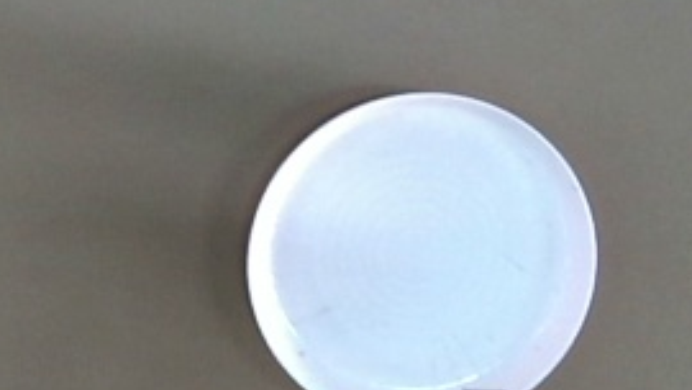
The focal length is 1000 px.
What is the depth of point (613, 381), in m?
0.55
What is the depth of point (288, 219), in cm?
52.9
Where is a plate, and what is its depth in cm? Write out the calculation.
Pixel: (421, 247)
Endpoints: (249, 260), (595, 260)
Apparent size = 595 − 249 = 346 px
Physical size ≈ 18.5 cm
Distance from the camera = focal length × physical size ÷ apparent size = 1000 × 18.5 ÷ 346 = 53.5 cm
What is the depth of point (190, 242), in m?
0.54
